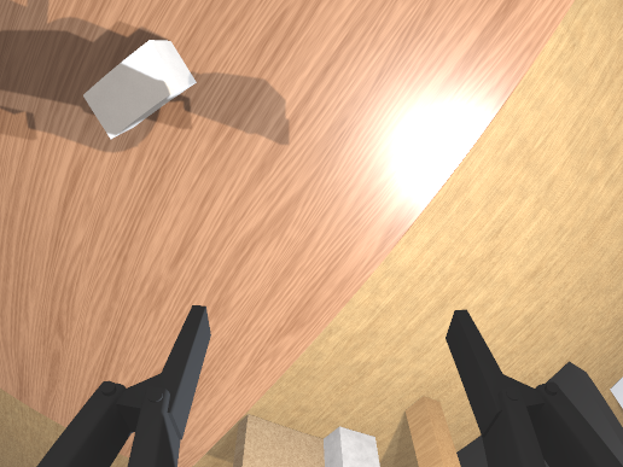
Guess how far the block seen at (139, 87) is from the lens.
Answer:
Approximately 0.193 m.
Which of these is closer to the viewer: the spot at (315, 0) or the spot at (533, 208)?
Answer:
The spot at (315, 0).
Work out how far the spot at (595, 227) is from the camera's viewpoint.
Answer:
Approximately 1.139 m.
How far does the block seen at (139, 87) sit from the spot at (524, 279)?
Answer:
Approximately 1.384 m.
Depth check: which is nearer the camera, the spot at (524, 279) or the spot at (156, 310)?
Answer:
The spot at (156, 310).
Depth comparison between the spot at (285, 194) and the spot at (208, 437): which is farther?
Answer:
The spot at (208, 437).
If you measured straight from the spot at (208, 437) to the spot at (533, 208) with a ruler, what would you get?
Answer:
Approximately 1.151 m.
